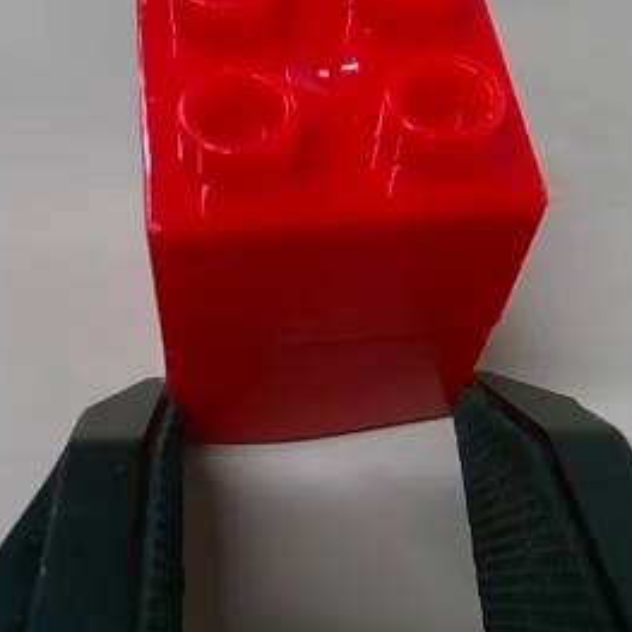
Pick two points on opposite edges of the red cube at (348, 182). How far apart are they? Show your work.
Physical size ≈ 3.1 cm
Edge pixels: (144, 195), (540, 171)
Size in the image = √((540 − 144)² + (195 − 171)²) = 397 px
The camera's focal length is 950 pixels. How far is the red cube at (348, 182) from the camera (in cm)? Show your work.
Distance from the camera = focal length × physical size ÷ size in the image = 950 × 3.1 ÷ 397 = 7.4 cm
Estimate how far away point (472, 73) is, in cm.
7.7
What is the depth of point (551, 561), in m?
0.071
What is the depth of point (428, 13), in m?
0.082
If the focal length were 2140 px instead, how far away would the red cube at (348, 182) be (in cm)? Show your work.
Distance from the camera = focal length × physical size ÷ size in the image = 2140 × 3.1 ÷ 397 = 16.7 cm
